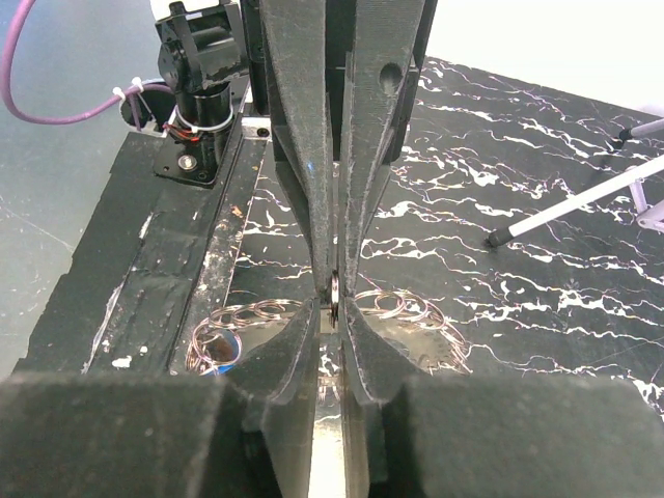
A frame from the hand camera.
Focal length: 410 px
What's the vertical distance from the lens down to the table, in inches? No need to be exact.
15 inches
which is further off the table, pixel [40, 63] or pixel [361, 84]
pixel [361, 84]
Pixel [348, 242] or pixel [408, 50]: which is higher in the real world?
pixel [408, 50]
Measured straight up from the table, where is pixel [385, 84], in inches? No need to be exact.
12 inches
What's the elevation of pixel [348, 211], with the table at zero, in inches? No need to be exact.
11 inches
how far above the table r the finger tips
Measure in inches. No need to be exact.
10 inches
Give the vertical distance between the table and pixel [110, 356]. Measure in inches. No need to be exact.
0 inches
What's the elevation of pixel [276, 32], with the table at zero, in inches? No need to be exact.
12 inches
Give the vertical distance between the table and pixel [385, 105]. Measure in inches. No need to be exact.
12 inches
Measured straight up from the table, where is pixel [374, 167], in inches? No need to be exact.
11 inches
